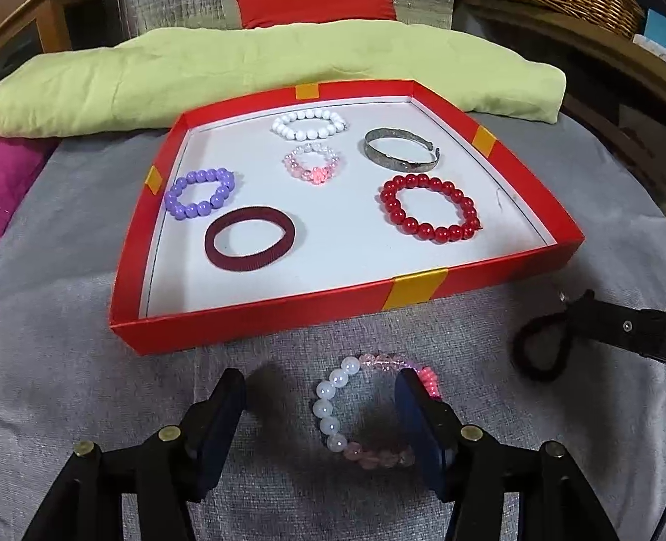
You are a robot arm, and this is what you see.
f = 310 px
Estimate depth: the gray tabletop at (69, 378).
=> 4.5 in
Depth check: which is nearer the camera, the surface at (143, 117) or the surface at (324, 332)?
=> the surface at (324, 332)
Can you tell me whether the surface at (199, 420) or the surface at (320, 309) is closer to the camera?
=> the surface at (199, 420)
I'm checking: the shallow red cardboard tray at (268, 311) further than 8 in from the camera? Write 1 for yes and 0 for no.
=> 0
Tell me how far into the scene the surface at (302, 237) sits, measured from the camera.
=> 6.7 in
